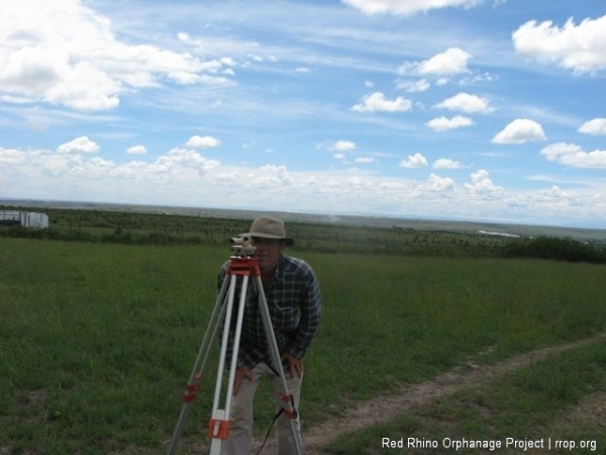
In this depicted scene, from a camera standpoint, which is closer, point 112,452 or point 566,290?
point 112,452

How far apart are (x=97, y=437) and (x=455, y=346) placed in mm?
5750

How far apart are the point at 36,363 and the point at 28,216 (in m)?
46.9

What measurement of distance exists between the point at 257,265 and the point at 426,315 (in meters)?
8.39

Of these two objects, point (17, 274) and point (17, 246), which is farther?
point (17, 246)

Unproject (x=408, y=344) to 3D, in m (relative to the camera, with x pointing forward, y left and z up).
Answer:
(8.59, -1.63, -1.80)

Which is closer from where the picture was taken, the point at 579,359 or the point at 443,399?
the point at 443,399

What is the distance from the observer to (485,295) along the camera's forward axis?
14.3m

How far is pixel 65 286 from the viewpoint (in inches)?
490

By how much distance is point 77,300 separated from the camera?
10484mm

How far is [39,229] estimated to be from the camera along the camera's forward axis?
35.8 metres

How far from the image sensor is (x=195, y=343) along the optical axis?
7.73 m

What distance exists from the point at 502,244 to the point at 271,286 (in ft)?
145

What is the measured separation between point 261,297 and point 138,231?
4359cm

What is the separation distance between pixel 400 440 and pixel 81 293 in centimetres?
846

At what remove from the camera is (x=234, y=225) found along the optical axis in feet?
218

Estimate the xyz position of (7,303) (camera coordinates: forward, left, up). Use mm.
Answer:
(9875, 5248, -1355)

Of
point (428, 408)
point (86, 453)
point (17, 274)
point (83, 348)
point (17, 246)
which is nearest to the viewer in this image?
point (86, 453)

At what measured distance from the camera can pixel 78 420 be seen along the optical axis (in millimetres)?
4871

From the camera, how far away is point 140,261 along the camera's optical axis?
63.5 ft

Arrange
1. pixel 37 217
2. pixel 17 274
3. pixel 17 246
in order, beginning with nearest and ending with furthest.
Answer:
pixel 17 274
pixel 17 246
pixel 37 217

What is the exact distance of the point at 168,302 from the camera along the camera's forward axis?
35.6 ft

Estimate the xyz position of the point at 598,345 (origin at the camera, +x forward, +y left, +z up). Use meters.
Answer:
(9.22, -4.90, -1.95)
